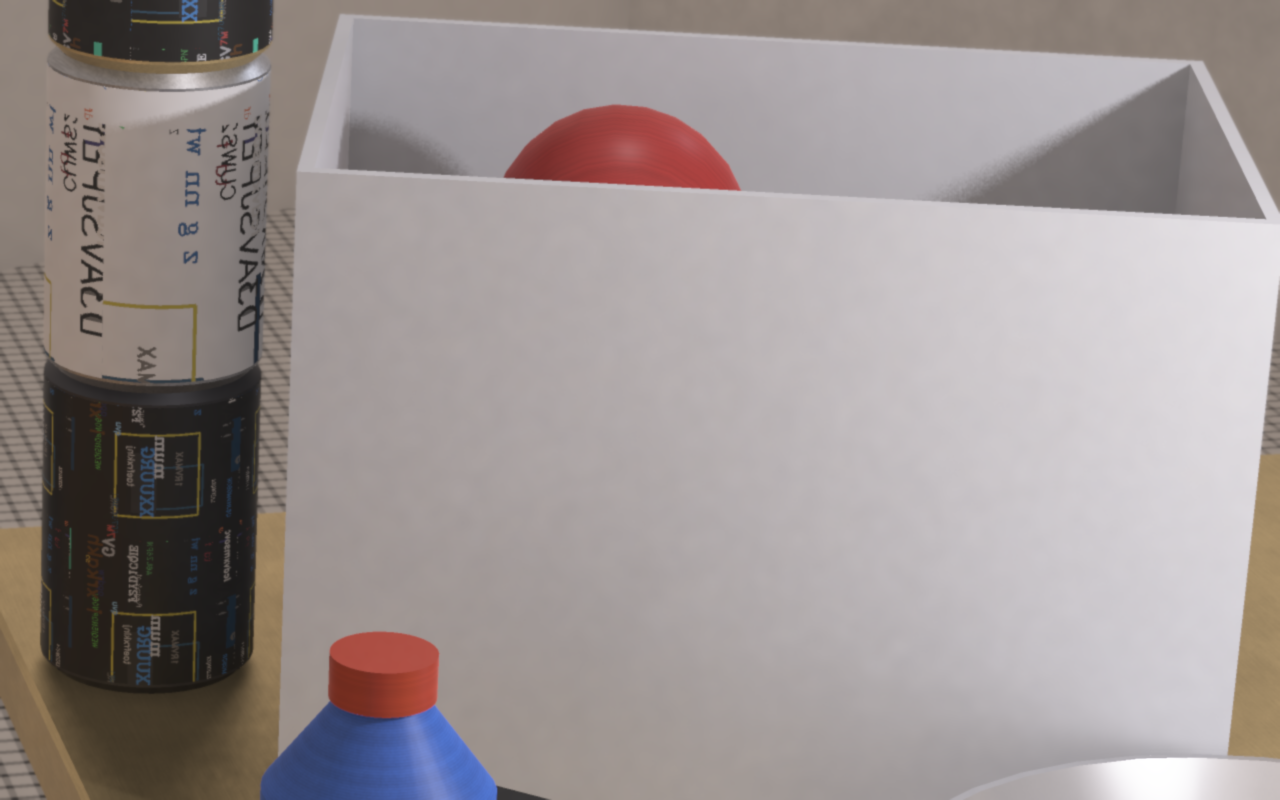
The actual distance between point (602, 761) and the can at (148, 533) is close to 0.2m.
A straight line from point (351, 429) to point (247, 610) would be 0.2m long.
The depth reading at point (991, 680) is 1.4m.
